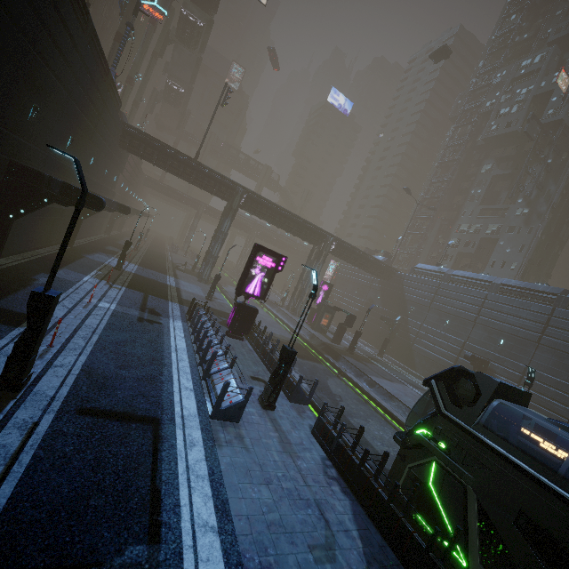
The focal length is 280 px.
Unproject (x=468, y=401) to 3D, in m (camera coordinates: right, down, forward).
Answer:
(5.29, 3.35, 8.16)

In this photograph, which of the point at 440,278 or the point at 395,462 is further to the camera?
the point at 440,278

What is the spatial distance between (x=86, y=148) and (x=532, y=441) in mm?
28252

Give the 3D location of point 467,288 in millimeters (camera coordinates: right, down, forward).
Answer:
(21714, 475, 33812)

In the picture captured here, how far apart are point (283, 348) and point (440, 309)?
104 ft

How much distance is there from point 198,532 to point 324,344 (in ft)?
81.2

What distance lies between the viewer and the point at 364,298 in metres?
48.6

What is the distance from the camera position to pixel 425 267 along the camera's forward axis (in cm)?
4075

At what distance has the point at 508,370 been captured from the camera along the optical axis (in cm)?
2759

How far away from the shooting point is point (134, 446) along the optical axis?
6668 mm

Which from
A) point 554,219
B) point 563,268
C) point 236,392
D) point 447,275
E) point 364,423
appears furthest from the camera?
point 563,268

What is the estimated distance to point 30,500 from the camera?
15.5ft

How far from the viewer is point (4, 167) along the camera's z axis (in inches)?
465

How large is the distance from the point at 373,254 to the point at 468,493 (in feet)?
170

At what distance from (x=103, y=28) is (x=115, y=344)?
185 ft

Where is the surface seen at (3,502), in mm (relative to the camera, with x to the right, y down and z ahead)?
(-4489, 3482, 4539)

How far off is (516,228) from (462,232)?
8.78 meters

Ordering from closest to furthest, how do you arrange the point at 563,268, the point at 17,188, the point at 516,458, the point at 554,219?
the point at 516,458, the point at 17,188, the point at 554,219, the point at 563,268

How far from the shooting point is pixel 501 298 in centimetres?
3028

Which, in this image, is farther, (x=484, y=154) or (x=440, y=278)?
(x=484, y=154)

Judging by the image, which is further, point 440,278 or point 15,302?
point 440,278

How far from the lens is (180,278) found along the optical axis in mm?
30500

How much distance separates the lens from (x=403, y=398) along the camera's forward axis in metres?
20.9
